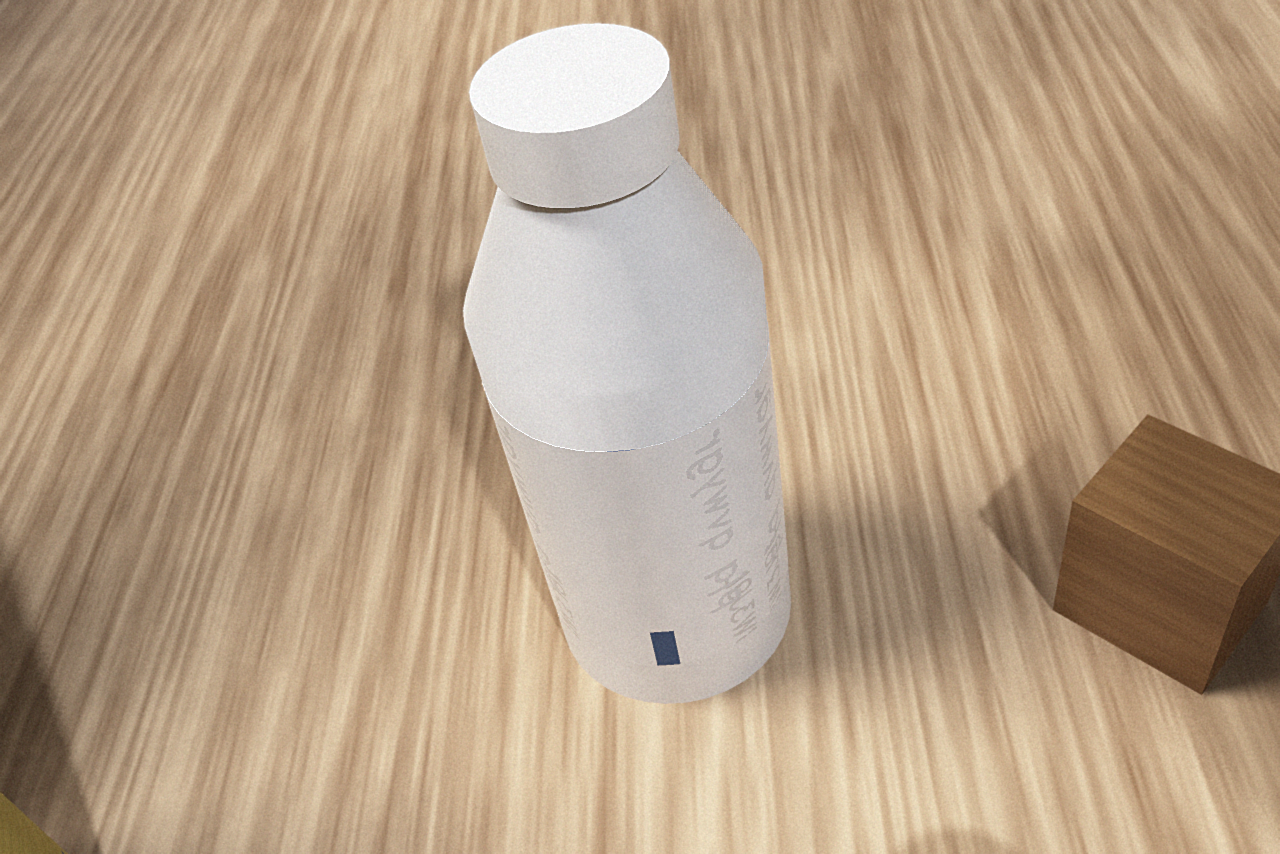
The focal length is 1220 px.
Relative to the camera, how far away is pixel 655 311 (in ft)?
0.62

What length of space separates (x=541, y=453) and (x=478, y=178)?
0.719 feet

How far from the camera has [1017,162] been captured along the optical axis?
0.37 metres

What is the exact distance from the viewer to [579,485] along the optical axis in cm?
21.0

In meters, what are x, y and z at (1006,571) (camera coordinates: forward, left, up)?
(0.270, -0.081, -0.032)

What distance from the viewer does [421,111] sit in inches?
17.34

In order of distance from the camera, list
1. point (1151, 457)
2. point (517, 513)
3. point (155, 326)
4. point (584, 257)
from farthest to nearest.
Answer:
point (155, 326) → point (517, 513) → point (1151, 457) → point (584, 257)

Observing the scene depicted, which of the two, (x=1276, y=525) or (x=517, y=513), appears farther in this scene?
(x=517, y=513)

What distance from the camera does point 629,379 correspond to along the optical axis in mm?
191

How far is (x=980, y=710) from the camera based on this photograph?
248 millimetres

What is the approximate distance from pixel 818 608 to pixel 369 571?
10.8 cm

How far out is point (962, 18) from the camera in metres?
0.43

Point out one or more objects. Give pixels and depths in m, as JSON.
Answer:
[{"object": "block", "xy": [1172, 551], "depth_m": 0.224}]

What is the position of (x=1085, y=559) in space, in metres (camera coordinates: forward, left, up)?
(0.243, -0.089, -0.026)

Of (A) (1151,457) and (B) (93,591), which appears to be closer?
(A) (1151,457)

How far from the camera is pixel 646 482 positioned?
8.15 inches

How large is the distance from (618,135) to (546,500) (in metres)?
0.07

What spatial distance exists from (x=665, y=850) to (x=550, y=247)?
12.2 centimetres
